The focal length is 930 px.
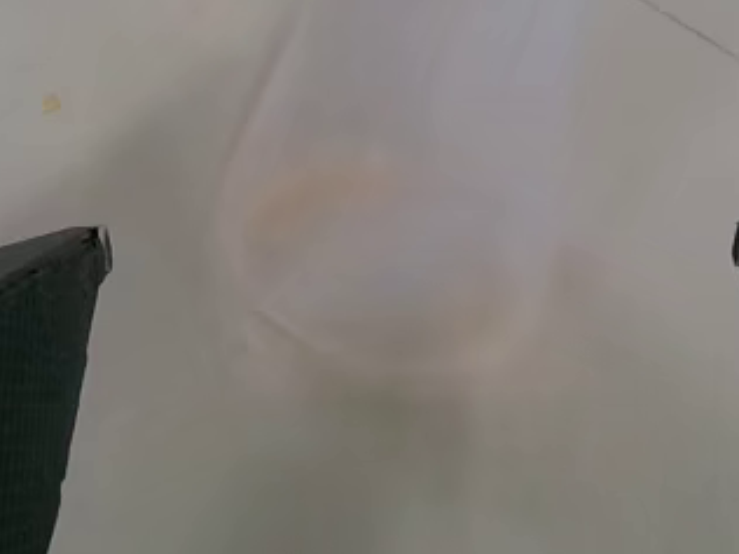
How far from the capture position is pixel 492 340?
0.223 meters

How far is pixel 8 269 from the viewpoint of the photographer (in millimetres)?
80

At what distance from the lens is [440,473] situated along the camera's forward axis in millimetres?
197

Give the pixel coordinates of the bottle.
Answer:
(408,127)

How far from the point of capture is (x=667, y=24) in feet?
1.229

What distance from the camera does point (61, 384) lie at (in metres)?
0.087

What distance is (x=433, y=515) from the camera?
0.188 metres
